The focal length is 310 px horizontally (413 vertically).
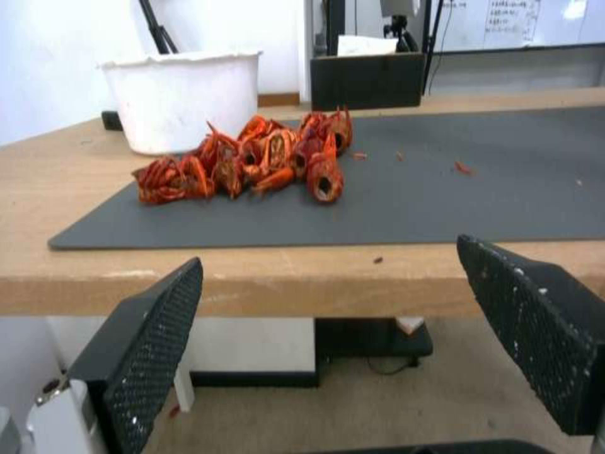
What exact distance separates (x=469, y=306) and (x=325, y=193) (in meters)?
0.134

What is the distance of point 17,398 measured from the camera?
101.5cm

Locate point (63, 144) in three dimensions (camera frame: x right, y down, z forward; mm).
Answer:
(-386, -102, 490)

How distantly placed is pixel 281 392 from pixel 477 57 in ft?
8.319

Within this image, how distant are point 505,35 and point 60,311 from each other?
2903mm

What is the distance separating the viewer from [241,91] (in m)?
0.428

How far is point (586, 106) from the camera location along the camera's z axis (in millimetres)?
570

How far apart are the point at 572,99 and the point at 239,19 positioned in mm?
758

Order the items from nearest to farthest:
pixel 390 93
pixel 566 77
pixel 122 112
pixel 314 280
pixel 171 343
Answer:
pixel 171 343 → pixel 314 280 → pixel 122 112 → pixel 390 93 → pixel 566 77

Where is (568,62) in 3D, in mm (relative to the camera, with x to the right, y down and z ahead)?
(2127, -994, 2423)

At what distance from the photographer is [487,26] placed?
2273 mm

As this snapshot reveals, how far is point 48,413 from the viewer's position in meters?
0.061

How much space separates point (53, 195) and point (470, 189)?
0.419 metres

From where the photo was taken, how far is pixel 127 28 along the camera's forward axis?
0.745m

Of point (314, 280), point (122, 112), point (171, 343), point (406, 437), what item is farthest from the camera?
point (406, 437)

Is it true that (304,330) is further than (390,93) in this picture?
Yes

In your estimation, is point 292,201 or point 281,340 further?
point 281,340

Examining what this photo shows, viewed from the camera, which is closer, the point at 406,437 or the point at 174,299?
the point at 174,299

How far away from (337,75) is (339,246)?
0.480 metres

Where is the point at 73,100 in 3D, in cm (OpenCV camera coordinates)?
(-59.7, -25.0, 79.2)

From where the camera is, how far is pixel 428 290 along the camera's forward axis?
208mm

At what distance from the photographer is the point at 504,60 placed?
2.472m

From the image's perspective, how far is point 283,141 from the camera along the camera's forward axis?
0.335 meters
